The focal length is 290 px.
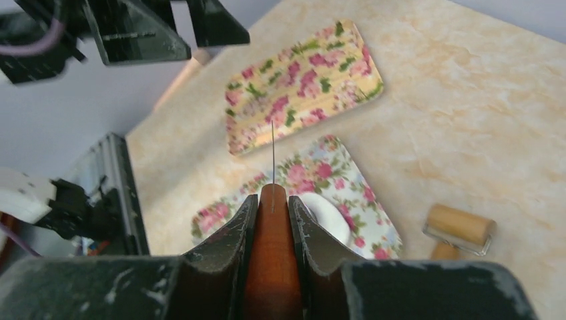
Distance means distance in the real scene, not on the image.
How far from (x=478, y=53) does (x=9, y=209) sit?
2.509 ft

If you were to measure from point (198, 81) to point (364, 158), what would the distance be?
484mm

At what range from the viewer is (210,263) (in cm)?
6.8

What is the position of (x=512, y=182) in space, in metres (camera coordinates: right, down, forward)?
(0.271, 0.024, 0.337)

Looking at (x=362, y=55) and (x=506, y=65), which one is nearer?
(x=506, y=65)

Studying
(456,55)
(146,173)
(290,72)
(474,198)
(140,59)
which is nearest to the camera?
(140,59)

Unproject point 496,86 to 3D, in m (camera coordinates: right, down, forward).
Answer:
(0.295, -0.105, 0.394)

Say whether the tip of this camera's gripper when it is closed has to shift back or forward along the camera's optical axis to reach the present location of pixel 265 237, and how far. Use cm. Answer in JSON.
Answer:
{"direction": "back", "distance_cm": 4.9}

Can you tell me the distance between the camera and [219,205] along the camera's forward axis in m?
0.513

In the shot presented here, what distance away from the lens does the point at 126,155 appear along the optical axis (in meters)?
0.738

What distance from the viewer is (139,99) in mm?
785

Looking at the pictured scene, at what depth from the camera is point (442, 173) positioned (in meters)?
0.376

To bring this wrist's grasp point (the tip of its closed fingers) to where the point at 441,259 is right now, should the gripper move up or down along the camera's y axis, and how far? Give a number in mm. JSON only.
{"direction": "down", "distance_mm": 84}

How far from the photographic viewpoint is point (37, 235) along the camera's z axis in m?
0.731

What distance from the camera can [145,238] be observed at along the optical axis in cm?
58.2

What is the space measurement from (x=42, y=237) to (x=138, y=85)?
0.455 meters

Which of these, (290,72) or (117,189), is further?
(117,189)

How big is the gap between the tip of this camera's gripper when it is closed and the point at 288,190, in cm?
31.8

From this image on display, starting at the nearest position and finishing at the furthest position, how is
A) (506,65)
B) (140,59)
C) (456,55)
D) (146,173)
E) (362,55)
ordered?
1. (140,59)
2. (506,65)
3. (456,55)
4. (362,55)
5. (146,173)

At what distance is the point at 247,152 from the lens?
21.39 inches

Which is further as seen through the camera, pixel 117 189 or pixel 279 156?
pixel 117 189

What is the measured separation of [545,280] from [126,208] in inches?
27.56

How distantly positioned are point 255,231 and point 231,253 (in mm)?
24

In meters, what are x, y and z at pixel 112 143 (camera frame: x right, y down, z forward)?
(-0.463, -0.050, 0.776)

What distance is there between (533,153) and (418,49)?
0.236m

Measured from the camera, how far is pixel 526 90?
375 mm

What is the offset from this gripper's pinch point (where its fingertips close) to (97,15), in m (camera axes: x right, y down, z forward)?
(-0.151, -0.144, 0.090)
